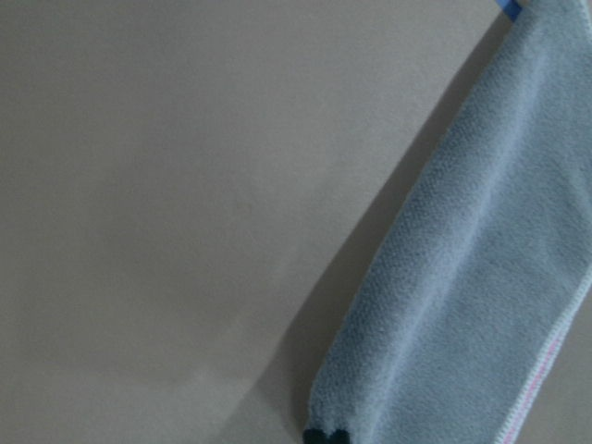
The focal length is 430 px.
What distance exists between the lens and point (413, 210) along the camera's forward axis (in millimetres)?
196

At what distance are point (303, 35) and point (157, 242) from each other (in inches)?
4.19

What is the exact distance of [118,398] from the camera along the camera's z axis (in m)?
0.16

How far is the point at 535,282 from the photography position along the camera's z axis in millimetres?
219

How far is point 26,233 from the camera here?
15.4 cm

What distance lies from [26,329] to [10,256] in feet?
0.09

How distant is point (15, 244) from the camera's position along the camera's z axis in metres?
0.15

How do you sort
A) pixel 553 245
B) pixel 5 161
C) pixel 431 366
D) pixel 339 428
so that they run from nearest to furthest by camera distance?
pixel 5 161 → pixel 339 428 → pixel 431 366 → pixel 553 245

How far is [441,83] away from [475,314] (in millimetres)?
112

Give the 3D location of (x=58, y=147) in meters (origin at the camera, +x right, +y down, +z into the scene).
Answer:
(-0.087, -0.028, 0.156)

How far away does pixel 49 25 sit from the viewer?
6.11 inches

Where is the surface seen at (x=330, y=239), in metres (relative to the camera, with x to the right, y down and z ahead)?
(0.015, 0.007, 0.188)

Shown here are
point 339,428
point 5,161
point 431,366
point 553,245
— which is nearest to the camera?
point 5,161

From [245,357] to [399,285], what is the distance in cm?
7.3

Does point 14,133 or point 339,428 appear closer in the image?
point 14,133

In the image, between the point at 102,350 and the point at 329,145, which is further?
the point at 329,145

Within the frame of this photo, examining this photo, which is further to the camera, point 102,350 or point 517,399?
point 517,399

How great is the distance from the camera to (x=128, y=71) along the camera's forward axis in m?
0.16

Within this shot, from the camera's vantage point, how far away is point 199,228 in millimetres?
171

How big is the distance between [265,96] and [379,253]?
0.09 m

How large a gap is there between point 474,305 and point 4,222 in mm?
202

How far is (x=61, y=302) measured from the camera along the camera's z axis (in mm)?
157

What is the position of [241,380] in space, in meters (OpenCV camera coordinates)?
(-0.022, 0.065, 0.177)
